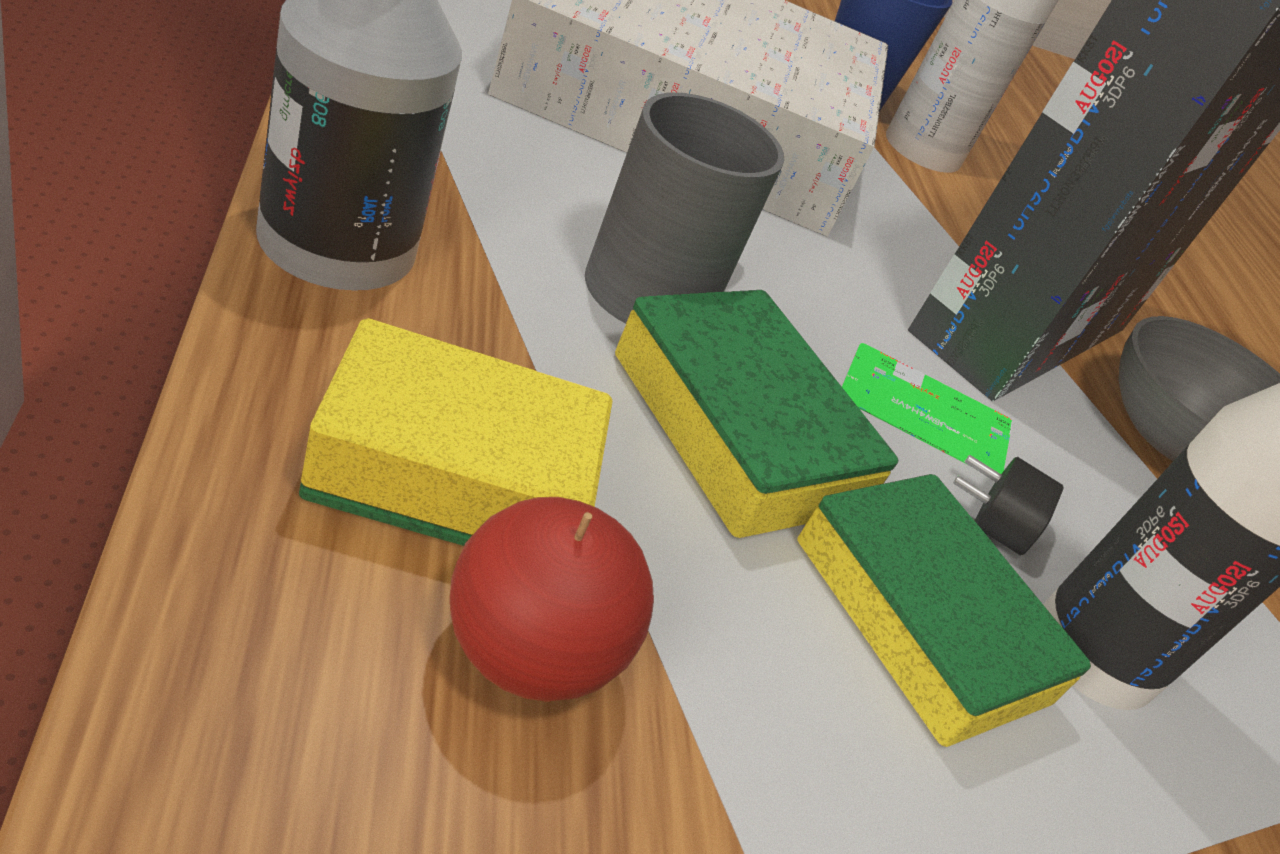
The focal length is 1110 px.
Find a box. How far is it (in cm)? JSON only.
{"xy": [715, 57], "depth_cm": 61.6}
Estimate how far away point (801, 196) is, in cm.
62.7
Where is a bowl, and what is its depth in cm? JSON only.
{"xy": [1188, 375], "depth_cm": 62.4}
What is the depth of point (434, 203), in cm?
53.8
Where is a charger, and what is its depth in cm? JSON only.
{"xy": [1014, 502], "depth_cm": 47.5}
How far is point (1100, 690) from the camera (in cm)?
43.4
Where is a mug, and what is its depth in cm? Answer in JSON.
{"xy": [682, 202], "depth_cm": 47.2}
